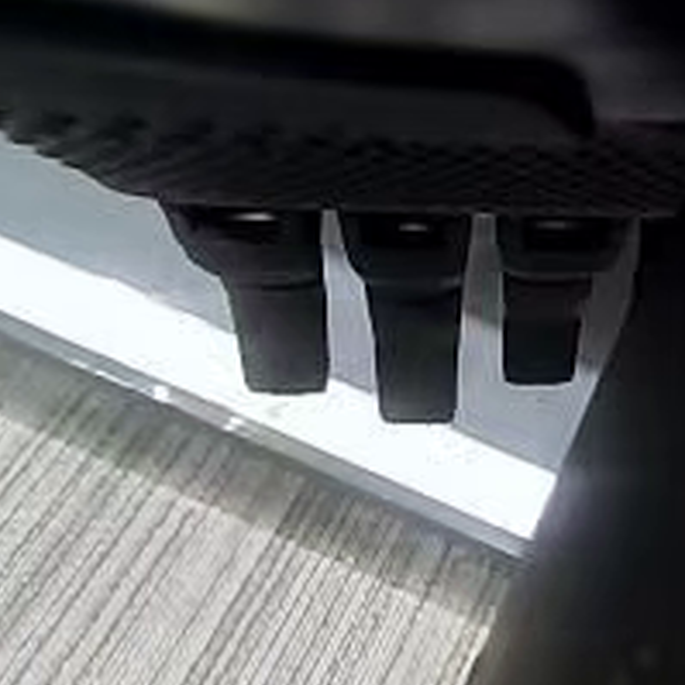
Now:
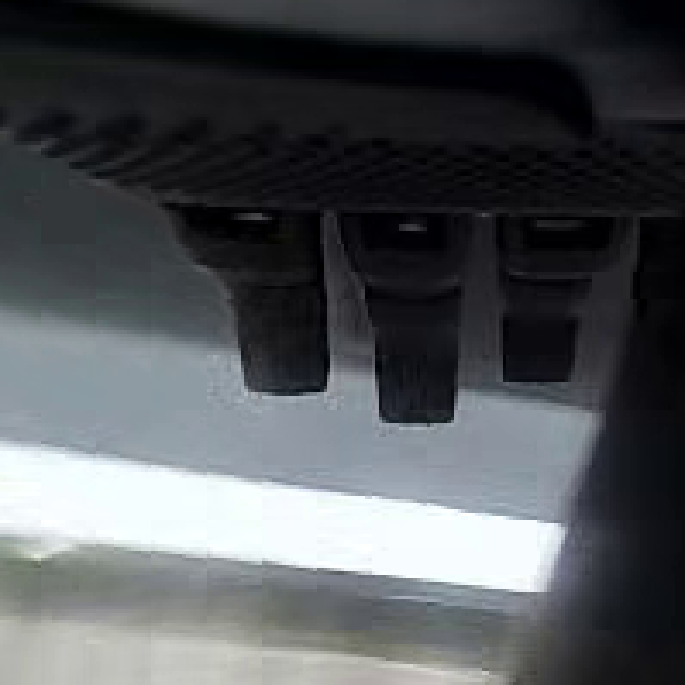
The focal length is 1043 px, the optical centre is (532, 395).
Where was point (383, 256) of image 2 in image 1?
on the gripper
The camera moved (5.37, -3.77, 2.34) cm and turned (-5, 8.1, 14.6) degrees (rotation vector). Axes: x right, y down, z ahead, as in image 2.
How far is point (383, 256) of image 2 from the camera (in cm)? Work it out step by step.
In image 1: it moves with the camera, so can't triangulate
Depth: about 12.0 cm
